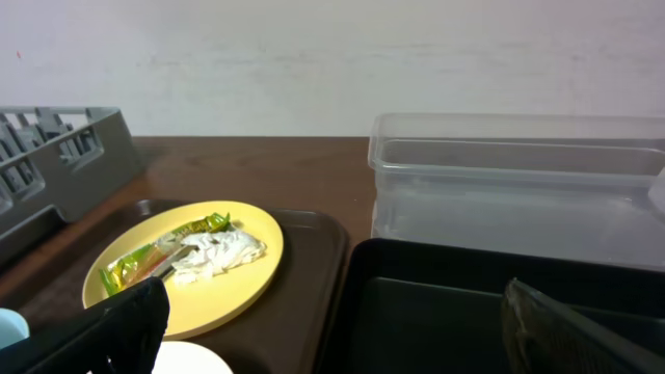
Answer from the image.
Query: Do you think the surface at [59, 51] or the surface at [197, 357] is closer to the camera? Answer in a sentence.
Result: That would be the surface at [197, 357].
